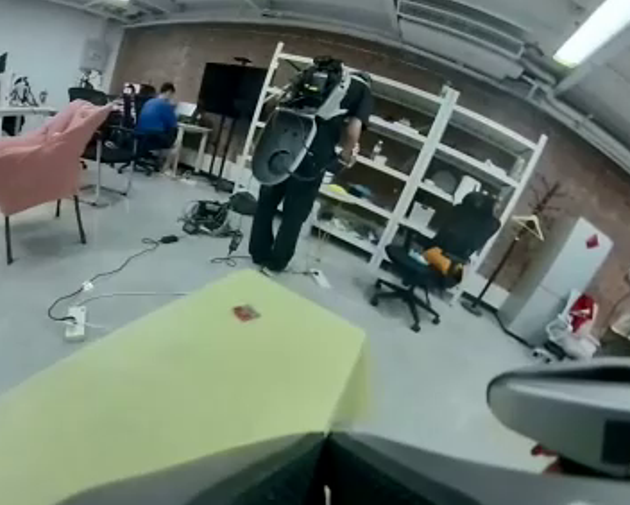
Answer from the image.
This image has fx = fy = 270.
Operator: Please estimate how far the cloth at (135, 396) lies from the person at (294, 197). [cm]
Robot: 149cm.
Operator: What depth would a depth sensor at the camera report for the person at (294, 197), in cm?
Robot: 173cm.
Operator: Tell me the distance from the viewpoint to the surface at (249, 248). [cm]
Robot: 192cm.
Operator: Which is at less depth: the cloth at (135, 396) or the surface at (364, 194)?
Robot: The cloth at (135, 396).
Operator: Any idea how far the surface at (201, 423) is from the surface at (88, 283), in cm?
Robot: 125cm.
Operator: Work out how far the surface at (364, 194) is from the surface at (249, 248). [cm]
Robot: 157cm.
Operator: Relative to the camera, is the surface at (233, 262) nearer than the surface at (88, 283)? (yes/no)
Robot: No.
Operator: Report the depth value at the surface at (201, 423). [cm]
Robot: 39cm.
